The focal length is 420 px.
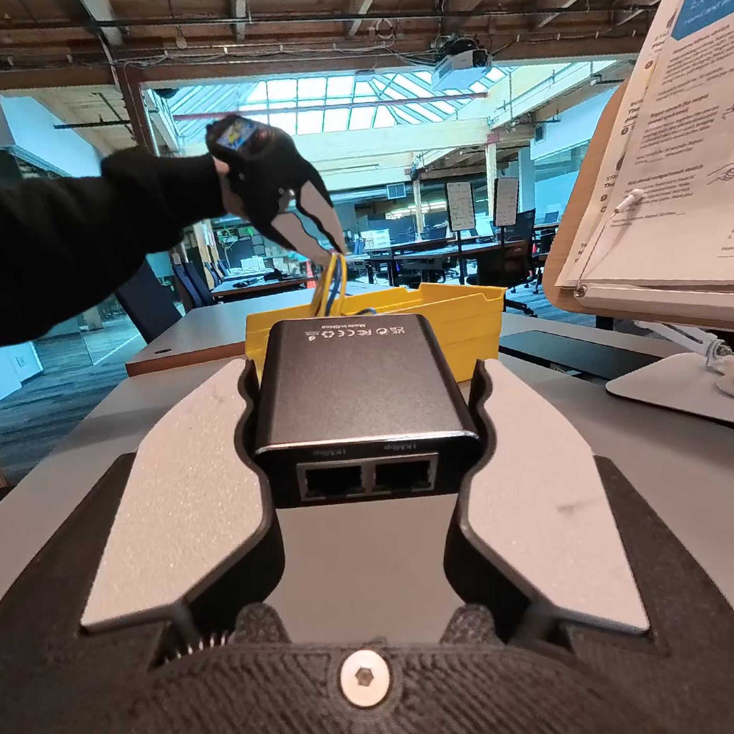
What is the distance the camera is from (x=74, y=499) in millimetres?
352

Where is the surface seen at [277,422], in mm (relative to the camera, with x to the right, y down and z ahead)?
(-22, 14, 101)

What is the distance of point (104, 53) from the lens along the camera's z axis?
441.0cm

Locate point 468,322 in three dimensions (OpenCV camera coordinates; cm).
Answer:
(11.5, -4.9, 47.5)

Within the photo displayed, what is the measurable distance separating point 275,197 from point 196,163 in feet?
0.327

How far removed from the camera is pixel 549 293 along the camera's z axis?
0.425 m

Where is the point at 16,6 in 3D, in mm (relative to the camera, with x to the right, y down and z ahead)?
(-3166, -3242, 3918)

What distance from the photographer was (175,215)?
1.575 feet

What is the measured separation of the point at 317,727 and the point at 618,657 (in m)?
0.040

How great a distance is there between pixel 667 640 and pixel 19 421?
434.5cm

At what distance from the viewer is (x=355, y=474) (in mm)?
98

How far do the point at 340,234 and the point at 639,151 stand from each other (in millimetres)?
300

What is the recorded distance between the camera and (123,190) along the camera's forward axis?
1.479ft

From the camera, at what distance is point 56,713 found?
0.157ft

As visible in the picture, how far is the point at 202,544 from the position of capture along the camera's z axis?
2.69 inches

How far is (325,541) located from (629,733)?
229 mm

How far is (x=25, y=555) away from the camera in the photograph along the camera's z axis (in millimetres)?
283
